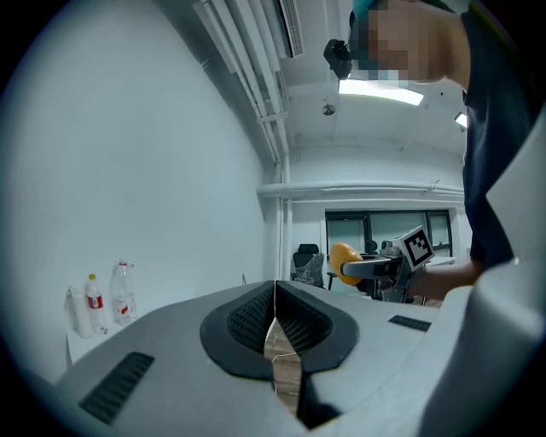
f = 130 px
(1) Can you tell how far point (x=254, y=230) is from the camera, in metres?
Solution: Approx. 1.952 m.
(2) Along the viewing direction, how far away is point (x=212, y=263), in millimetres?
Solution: Approx. 1048 mm.
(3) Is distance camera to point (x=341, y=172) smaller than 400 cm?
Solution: Yes.
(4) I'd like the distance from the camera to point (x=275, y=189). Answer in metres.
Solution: Approx. 1.981 m.
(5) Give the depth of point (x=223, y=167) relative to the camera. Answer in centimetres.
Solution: Approx. 123.0 cm.
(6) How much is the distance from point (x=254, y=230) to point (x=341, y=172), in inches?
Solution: Approx. 73.5 in.
